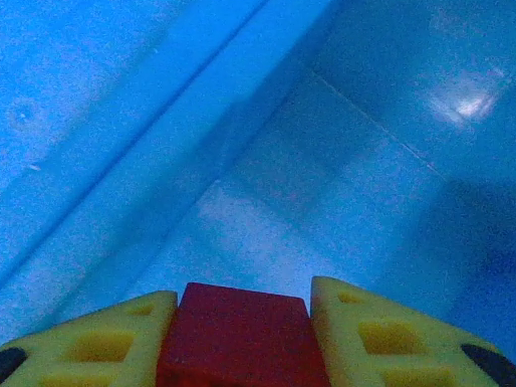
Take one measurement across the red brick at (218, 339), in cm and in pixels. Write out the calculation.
Physical span ~ 2.8 cm
Endpoints: (165, 339), (315, 339)
Span in pixels = 315 - 165 = 150 px
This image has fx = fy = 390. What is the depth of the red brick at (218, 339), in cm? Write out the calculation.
Distance = focal length * physical span / span in pixels = 390 * 2.8 / 150 = 7.3 cm
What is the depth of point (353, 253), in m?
0.186
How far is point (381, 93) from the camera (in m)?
0.179
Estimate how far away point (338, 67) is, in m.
0.184
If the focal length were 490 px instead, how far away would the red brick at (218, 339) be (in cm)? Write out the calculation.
Distance = focal length * physical span / span in pixels = 490 * 2.8 / 150 = 9.1 cm
